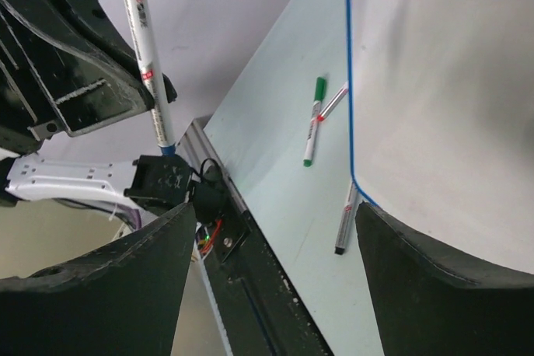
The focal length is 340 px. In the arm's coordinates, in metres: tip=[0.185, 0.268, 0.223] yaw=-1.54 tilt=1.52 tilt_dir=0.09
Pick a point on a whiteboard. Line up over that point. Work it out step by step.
Whiteboard: pixel (476, 56)
Spot straight below the gripper: (455, 295)
Offset right in the picture ≈ 0.091 m
Offset up in the picture ≈ 0.076 m
Picture right, in the arm's axes = (cos(yaw), sin(yaw)) = (cos(-1.54), sin(-1.54)) = (0.031, -1.000)
Picture up, in the arm's axes = (-sin(yaw), cos(yaw)) = (1.000, 0.031)
Move = offset right · picture right + offset up · picture up = 0.091 · (0.031, -1.000) + 0.076 · (1.000, 0.031) = (0.079, -0.089) m
New position = tip + move = (0.185, 0.268) + (0.079, -0.089) = (0.264, 0.179) m
Length of the move = √(0.079² + (-0.089)²) = 0.119 m
Lined up already (within 0.02 m)? 0.119 ≥ 0.02, so no
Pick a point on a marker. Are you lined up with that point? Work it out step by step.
Marker: pixel (321, 83)
Spot straight below the gripper: (455, 295)
Offset right in the picture ≈ -0.093 m
Offset up in the picture ≈ 0.315 m
Picture right, in the arm's axes = (cos(yaw), sin(yaw)) = (cos(-1.54), sin(-1.54)) = (0.031, -1.000)
Picture up, in the arm's axes = (-sin(yaw), cos(yaw)) = (1.000, 0.031)
Move = offset right · picture right + offset up · picture up = -0.093 · (0.031, -1.000) + 0.315 · (1.000, 0.031) = (0.312, 0.103) m
New position = tip + move = (0.185, 0.268) + (0.312, 0.103) = (0.497, 0.371) m
Length of the move = √(0.312² + 0.103²) = 0.329 m
Lined up (within 0.02 m)? 0.329 ≥ 0.02, so no
